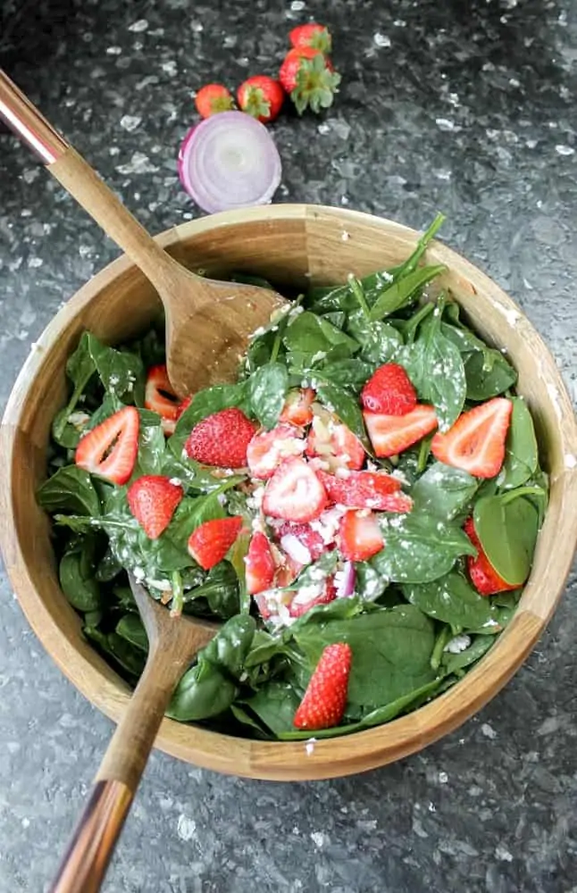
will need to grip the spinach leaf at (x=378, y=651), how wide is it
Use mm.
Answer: 51mm
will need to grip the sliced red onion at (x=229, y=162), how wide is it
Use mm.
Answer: 64mm
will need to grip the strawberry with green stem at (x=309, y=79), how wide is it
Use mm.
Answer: 33mm
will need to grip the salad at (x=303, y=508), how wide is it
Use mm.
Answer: 258mm
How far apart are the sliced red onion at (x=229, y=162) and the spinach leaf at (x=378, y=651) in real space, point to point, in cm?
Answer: 34.4cm
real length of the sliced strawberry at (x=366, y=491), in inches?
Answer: 1.9in
